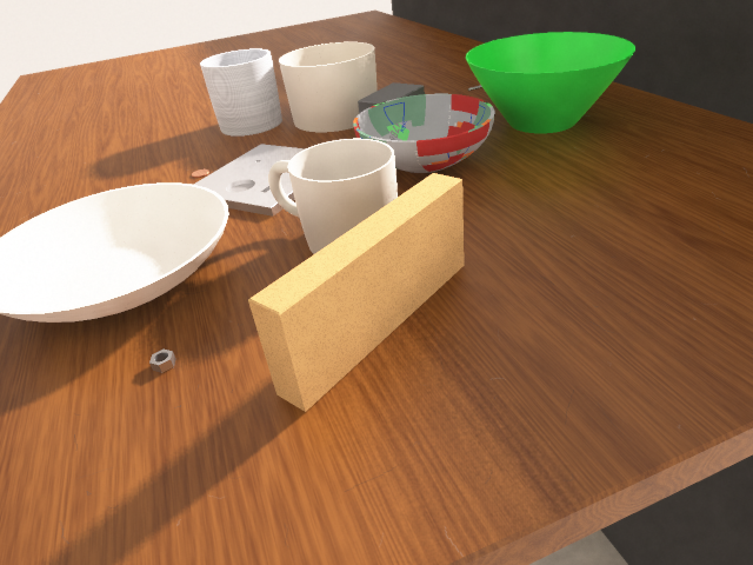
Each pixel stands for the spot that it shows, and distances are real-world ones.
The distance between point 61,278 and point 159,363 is 0.16m.
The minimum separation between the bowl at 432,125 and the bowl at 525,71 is 0.02m.
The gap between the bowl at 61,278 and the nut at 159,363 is 0.04m.
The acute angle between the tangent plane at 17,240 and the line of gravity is 33 deg.
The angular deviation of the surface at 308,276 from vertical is 90 deg.
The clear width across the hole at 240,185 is 0.03m.
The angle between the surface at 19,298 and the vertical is 55 deg.
